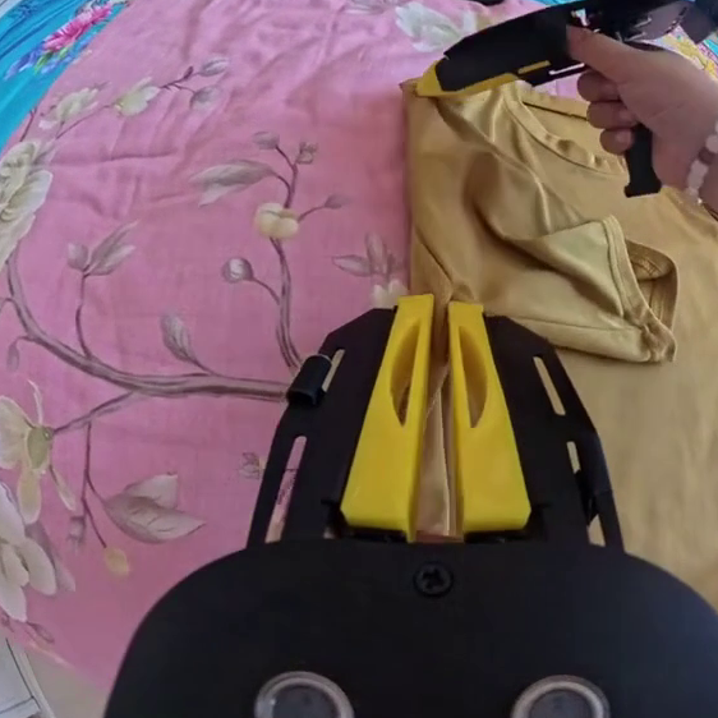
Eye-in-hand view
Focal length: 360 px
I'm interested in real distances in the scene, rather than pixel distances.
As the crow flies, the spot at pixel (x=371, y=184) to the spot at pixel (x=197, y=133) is 154 millimetres.
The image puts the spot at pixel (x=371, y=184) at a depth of 225 millimetres.
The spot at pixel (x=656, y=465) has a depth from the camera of 183 millimetres.
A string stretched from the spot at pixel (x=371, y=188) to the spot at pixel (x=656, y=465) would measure 273 millimetres.
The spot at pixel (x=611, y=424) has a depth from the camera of 191 millimetres.
